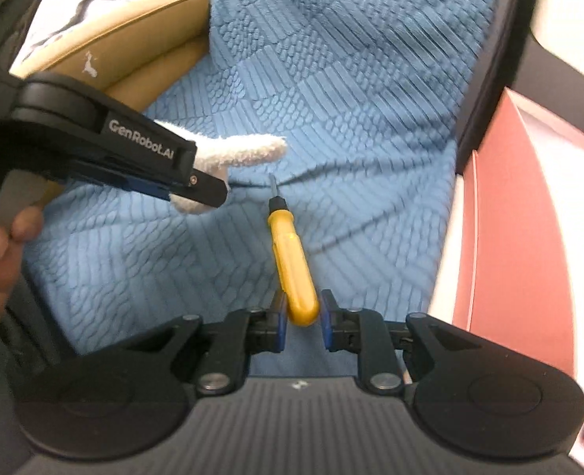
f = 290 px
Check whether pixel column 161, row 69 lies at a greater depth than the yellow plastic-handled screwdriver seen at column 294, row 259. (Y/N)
Y
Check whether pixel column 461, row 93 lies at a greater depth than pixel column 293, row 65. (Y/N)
N
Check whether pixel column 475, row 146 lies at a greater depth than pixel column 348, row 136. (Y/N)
N
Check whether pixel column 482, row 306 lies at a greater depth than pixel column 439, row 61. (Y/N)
N
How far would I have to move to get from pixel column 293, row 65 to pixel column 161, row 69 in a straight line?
6.9 inches
